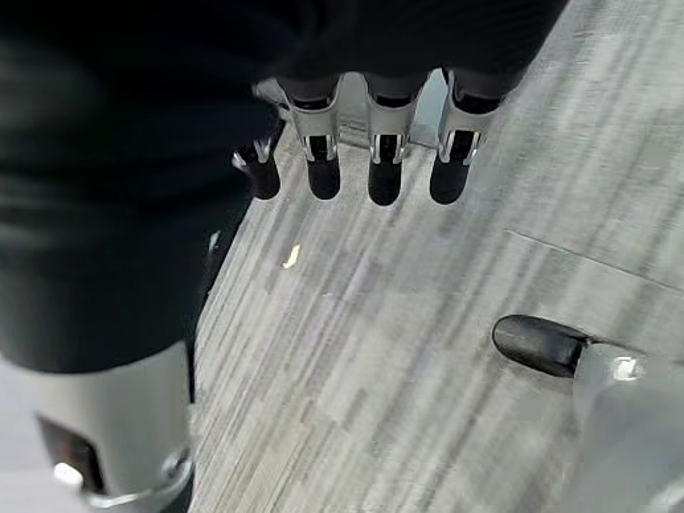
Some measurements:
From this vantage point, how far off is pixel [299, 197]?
About 98.2 cm

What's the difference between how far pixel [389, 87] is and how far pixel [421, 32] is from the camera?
About 4.7 cm

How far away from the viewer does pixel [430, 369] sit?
About 66.8 cm

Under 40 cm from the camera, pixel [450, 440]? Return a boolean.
False

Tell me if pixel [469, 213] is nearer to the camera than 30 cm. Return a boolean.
False

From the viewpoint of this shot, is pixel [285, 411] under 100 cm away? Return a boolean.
True

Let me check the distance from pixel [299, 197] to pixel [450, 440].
About 61.5 cm

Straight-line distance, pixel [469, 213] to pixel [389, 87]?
About 60.1 cm

